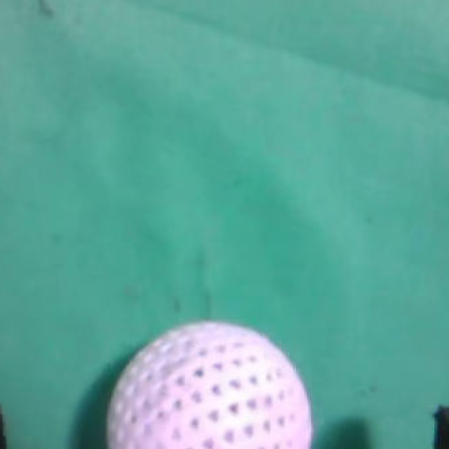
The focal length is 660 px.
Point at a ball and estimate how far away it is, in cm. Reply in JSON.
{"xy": [209, 422], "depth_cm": 12.1}
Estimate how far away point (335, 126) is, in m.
0.15
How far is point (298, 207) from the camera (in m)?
0.15
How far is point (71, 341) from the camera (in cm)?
15.7
